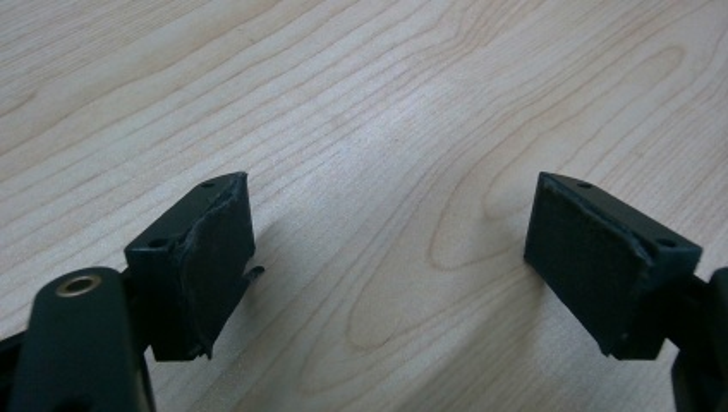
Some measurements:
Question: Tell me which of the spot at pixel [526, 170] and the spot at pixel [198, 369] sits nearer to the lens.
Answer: The spot at pixel [198, 369].

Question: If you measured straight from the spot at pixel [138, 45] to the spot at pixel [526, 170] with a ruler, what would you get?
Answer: 14.1 centimeters.

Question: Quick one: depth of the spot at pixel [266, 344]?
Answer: 9.2 centimeters.

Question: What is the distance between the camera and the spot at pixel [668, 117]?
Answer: 12.1 centimeters.

